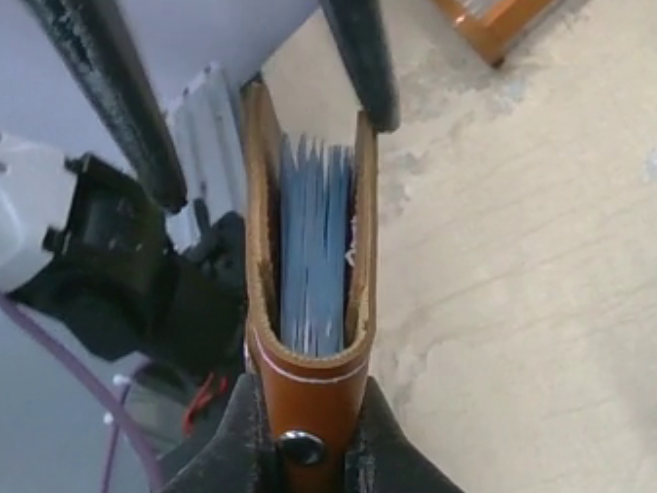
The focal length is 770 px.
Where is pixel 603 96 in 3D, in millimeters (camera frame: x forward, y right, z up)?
(386, 136, 74)

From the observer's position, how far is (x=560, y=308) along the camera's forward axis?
34.6 cm

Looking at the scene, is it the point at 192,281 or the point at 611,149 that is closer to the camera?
the point at 611,149

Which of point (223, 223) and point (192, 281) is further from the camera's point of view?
point (223, 223)

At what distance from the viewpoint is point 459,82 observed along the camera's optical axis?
0.467m

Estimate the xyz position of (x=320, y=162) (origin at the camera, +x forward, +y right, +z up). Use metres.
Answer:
(0.132, -0.001, 0.014)

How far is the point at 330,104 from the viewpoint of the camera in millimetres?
553

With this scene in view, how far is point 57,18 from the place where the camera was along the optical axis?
0.119 meters

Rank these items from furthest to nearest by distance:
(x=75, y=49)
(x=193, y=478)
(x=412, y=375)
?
(x=412, y=375) > (x=75, y=49) > (x=193, y=478)

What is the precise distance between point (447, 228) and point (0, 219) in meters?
0.227

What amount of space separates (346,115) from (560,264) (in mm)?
221

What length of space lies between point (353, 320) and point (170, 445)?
409mm

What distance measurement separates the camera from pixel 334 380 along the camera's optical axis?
0.326 ft

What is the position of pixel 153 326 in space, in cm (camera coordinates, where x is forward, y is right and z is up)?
(42.3, -9.8, -4.5)

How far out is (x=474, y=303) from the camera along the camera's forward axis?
1.250 feet

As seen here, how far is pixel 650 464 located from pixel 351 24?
232 mm

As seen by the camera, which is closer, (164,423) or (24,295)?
(24,295)

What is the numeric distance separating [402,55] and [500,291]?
20.9 cm

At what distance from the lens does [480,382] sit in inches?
14.00

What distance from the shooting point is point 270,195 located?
12.5 centimetres

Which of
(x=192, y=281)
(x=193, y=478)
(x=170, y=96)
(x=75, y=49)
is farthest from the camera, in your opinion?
(x=170, y=96)

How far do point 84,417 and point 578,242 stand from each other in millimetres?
389

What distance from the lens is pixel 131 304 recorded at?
0.404 meters
